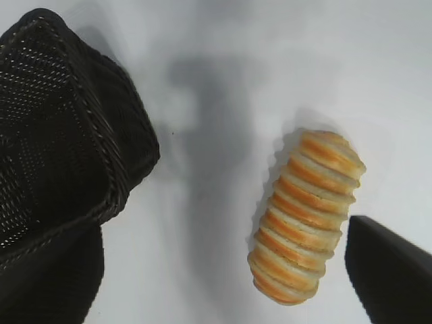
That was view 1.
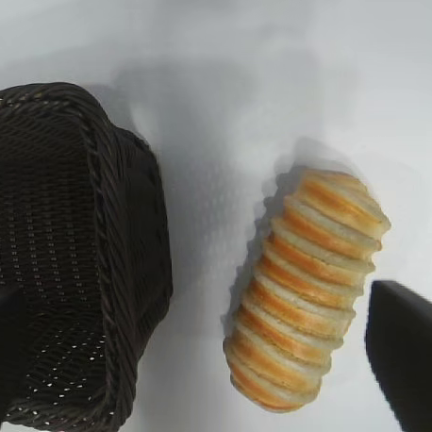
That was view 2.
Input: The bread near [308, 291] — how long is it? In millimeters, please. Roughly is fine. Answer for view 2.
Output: 138 mm.
